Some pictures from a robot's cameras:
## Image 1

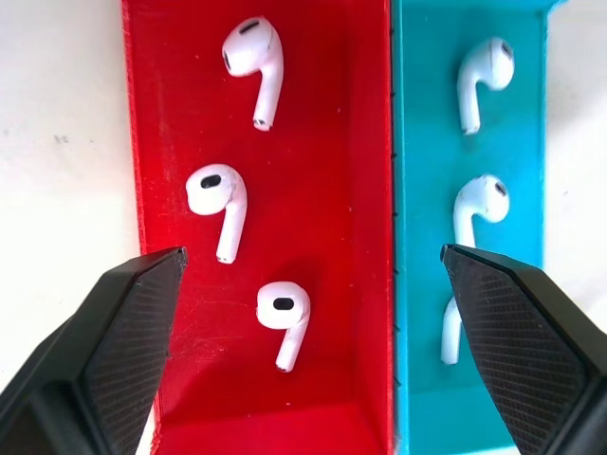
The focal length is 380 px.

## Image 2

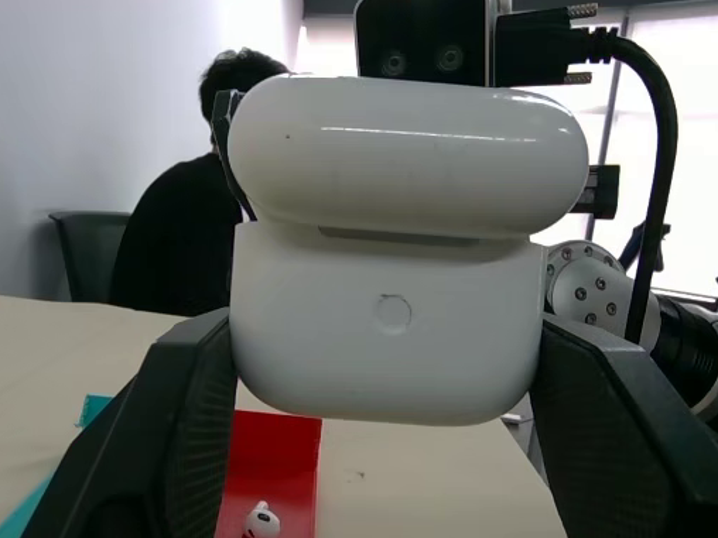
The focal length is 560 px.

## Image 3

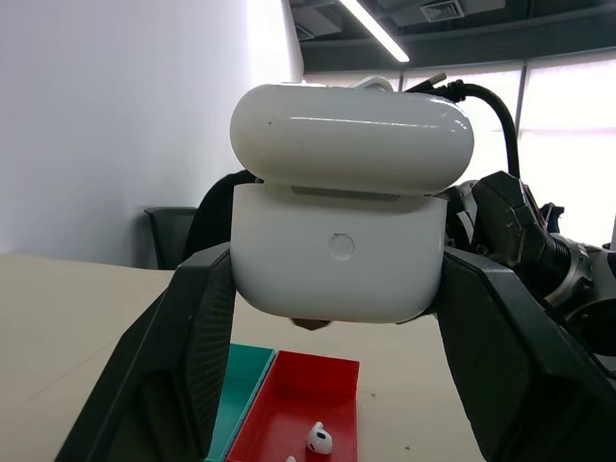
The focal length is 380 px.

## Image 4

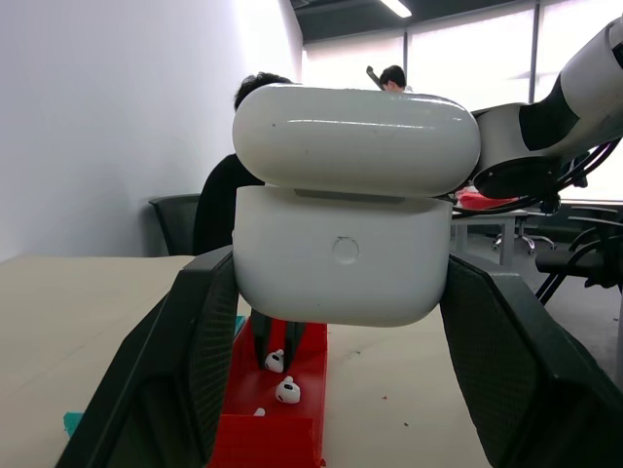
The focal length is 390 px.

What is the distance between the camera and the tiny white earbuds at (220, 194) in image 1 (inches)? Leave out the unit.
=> 5.5
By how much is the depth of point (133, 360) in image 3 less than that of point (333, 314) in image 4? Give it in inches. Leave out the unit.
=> 1.1
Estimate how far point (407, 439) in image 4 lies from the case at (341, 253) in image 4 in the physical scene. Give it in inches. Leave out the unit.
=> 8.2
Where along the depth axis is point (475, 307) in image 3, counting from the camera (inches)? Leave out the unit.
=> 2.9
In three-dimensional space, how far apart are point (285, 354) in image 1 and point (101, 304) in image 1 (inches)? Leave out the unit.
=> 4.1
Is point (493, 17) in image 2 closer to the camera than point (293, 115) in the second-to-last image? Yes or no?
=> No
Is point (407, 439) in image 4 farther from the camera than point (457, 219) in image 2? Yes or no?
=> Yes
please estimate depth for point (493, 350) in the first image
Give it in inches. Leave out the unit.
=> 3.1
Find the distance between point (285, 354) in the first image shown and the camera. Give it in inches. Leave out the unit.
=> 6.3
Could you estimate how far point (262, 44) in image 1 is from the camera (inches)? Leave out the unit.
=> 5.3
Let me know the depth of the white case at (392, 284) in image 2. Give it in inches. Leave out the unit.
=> 3.4
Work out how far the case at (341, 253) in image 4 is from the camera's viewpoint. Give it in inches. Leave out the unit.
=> 3.4
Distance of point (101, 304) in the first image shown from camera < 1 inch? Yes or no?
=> No
